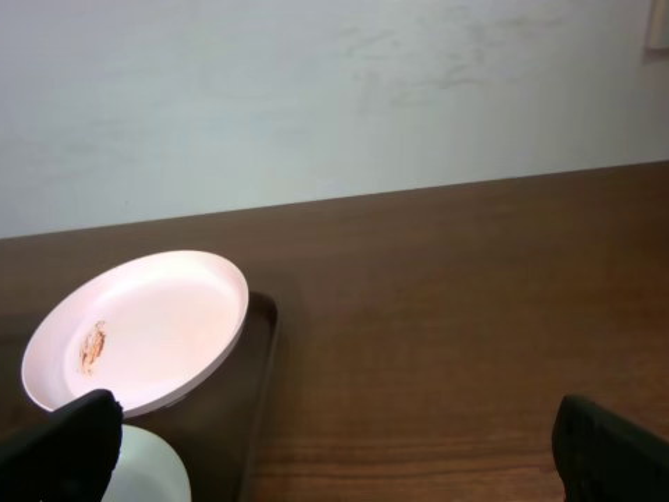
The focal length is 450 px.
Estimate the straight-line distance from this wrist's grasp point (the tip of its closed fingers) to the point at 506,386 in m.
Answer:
0.248

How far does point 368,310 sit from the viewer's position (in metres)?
0.402

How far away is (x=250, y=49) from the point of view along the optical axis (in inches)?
21.00

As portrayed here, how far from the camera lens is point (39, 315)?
1.560ft

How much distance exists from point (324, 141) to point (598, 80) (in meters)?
0.333

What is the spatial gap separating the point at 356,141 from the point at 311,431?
0.390 meters

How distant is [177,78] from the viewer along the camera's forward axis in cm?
55.8

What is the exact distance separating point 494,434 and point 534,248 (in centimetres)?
22.8

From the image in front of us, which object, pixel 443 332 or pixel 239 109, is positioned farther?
pixel 239 109

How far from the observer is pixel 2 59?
558 mm

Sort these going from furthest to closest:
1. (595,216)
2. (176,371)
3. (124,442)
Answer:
(595,216) → (176,371) → (124,442)

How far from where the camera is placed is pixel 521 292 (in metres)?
0.390

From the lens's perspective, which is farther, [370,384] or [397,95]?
[397,95]

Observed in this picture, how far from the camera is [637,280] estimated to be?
1.246 feet

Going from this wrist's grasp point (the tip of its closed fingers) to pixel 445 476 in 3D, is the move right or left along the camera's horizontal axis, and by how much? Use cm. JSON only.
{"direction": "right", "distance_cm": 6.4}

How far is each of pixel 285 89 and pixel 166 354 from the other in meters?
0.346

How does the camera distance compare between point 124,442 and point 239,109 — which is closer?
point 124,442

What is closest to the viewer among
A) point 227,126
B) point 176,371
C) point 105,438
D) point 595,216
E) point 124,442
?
point 105,438

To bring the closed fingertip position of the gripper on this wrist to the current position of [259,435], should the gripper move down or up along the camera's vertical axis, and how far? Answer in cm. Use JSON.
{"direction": "down", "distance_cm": 8.9}

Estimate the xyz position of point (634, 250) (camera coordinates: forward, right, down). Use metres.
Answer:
(0.417, 0.279, -0.001)

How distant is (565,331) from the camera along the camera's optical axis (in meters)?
0.343

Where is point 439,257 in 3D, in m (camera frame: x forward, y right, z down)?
(0.460, 0.107, 0.006)

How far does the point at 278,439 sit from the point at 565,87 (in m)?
0.501

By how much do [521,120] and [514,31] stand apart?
0.105 m

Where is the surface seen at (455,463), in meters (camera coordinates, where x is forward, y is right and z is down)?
(0.263, 0.070, 0.124)

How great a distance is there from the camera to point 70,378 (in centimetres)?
36.6

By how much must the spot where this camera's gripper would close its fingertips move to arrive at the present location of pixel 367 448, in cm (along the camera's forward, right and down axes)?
(18.6, 2.1, 8.8)
